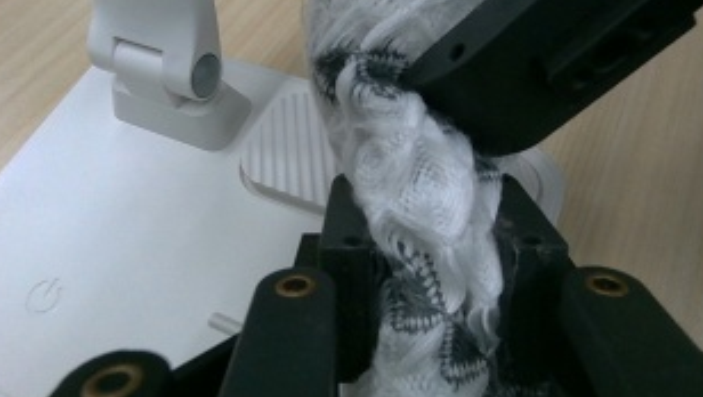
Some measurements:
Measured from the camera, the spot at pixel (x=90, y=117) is seventeen centimetres away.
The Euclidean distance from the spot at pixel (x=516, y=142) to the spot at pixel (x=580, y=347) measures three centimetres.
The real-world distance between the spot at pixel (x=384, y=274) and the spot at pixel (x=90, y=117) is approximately fourteen centimetres.
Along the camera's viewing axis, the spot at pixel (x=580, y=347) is six centimetres out.
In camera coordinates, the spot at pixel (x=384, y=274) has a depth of eight centimetres.
